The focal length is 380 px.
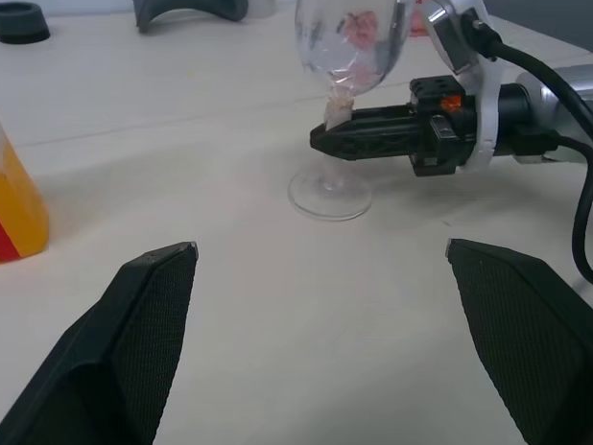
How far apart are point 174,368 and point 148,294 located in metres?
0.02

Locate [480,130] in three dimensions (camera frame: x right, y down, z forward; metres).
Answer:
(0.111, -0.055, 0.228)

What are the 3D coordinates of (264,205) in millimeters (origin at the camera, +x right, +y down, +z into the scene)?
(-23, -12, 270)

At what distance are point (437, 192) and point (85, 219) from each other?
25.3cm

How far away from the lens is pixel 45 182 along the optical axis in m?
0.28

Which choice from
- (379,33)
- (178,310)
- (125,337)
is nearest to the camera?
(125,337)

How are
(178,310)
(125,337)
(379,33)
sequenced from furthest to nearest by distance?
(379,33)
(178,310)
(125,337)

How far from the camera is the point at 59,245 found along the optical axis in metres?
0.23

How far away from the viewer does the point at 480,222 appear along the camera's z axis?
26.7cm

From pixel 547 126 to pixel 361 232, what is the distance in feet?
0.43

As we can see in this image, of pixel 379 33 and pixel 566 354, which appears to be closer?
pixel 566 354

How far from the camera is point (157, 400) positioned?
2.90 inches

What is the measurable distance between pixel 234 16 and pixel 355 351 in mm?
575

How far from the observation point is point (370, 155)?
0.26 m

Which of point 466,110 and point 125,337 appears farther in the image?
point 466,110

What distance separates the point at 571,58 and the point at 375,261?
554mm

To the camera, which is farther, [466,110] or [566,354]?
[466,110]

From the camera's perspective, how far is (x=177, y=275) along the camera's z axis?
8.6cm

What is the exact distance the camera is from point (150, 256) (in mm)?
84

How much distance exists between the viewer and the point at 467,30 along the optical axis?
0.651ft

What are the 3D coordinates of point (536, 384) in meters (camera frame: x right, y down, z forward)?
(0.044, 0.029, 0.068)

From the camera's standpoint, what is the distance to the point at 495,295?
8.2 cm

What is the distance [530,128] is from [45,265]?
30.6 centimetres
